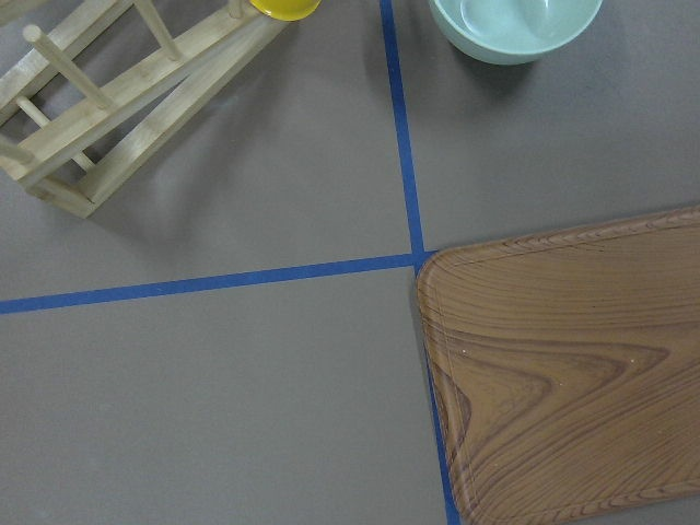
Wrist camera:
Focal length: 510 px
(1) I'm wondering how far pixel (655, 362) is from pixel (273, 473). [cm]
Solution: 30.1 cm
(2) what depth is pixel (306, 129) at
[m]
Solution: 0.408 m
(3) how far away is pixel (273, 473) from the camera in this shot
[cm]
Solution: 38.0 cm
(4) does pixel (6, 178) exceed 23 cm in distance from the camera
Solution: yes
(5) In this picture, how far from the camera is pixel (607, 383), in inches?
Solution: 15.1 in
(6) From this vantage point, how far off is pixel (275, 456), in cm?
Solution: 38.2 cm
